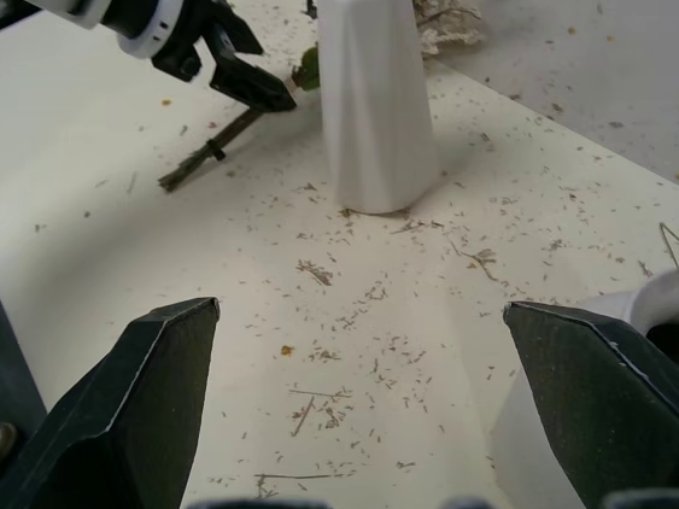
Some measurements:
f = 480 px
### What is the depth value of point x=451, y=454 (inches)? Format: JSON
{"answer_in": 9.3}

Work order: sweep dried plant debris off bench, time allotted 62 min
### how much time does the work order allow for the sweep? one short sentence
The work order allows 62 min for the sweep.

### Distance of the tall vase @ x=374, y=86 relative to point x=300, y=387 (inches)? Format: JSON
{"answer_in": 6.6}

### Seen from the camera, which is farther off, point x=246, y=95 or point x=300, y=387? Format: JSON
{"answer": "point x=246, y=95"}

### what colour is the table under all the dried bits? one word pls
White

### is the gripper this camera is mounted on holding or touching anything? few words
Nothing, its jaws are empty

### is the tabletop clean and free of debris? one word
No

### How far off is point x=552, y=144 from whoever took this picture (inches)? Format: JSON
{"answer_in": 13.5}

